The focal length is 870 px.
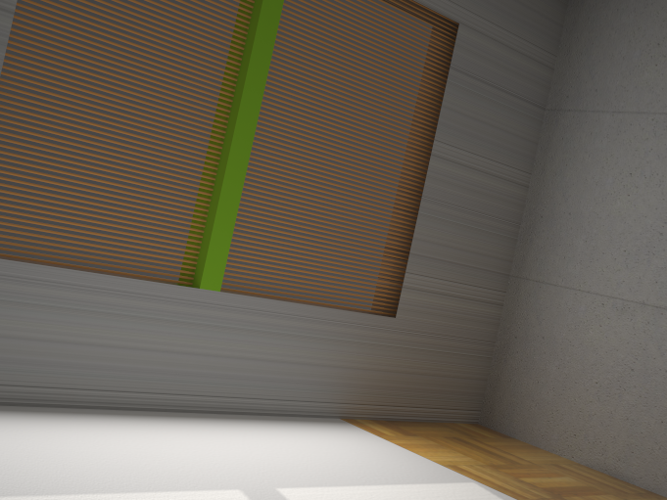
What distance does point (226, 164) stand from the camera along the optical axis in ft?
14.9

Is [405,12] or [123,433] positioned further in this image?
[405,12]

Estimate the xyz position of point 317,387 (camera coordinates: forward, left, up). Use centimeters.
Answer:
(522, 10, -82)

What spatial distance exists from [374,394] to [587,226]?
1.84 meters

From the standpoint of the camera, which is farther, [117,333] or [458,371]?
[458,371]

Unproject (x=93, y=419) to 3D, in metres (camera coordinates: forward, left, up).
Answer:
(4.05, 1.13, -0.80)

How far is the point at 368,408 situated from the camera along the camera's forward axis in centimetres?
554

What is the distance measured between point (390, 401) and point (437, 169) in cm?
153

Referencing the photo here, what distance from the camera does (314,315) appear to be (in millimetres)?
5113

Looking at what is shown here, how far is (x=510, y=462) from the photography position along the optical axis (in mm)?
5263

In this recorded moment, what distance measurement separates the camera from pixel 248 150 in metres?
4.61

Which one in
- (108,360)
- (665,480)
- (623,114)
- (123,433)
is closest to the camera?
(123,433)

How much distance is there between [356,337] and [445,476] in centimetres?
112

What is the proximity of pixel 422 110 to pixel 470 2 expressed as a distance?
75 cm

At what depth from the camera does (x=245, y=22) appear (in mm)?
4609

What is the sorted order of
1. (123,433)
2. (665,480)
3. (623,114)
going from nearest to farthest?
(123,433)
(665,480)
(623,114)

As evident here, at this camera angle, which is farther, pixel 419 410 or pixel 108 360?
pixel 419 410

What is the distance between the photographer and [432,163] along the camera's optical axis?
18.3ft

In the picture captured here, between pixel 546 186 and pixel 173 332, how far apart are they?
3.03m

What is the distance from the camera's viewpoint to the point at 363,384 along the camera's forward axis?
5.48 metres

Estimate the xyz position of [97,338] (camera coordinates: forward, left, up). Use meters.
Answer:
(4.18, 1.15, -0.43)

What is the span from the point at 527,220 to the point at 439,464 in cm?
218

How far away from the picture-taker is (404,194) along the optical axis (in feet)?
18.3
